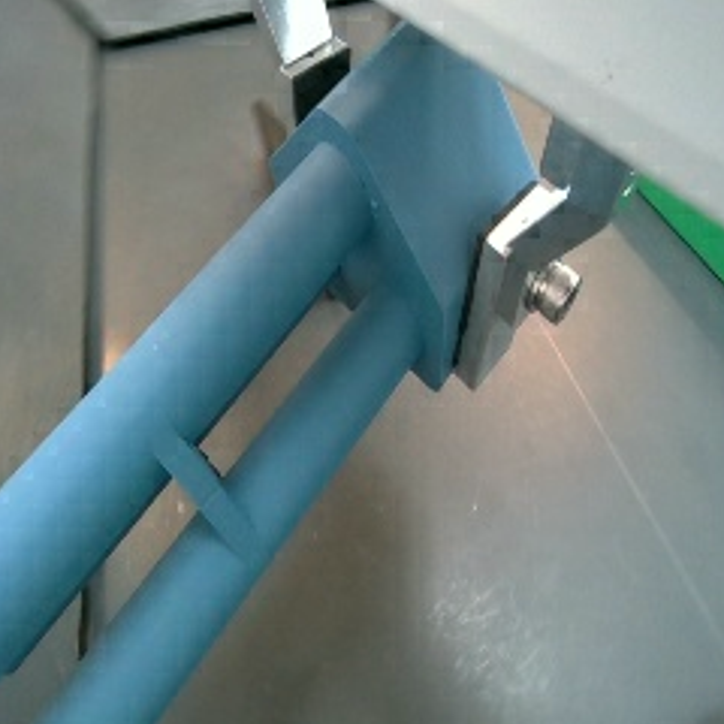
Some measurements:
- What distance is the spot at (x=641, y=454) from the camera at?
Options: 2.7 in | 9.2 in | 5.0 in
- 9.2 in
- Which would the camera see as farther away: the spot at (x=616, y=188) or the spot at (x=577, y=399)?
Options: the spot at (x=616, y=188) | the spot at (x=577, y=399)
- the spot at (x=577, y=399)
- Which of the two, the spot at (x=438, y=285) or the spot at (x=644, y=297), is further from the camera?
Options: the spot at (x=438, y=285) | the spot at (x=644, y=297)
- the spot at (x=644, y=297)
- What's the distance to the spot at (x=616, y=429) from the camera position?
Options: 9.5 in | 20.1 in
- 9.5 in
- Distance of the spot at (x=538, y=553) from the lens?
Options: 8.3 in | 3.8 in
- 8.3 in
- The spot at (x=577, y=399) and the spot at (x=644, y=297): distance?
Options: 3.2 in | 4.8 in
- 3.2 in
